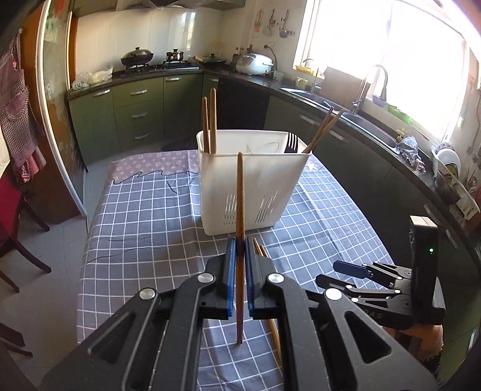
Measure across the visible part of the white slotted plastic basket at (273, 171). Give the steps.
Physical size ≈ 13.3 cm
Edge pixels: (199, 183), (299, 177)
Apparent size = √((299 − 199)² + (183 − 177)²) = 100 px
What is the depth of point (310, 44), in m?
1.141
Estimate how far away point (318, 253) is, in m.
0.300
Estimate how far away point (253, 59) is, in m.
1.263
